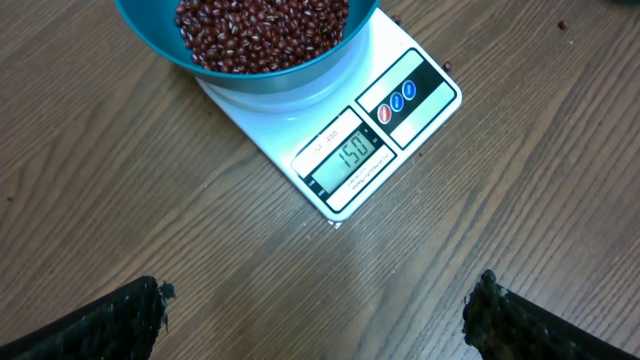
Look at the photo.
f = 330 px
Going to the blue scoop @ x=154, y=19 after the display @ x=350, y=155, would the gripper head left or right?
left

Loading items starting from the right side of the image, is the display @ x=350, y=155 loaded after or before the blue scoop @ x=154, y=19?
before

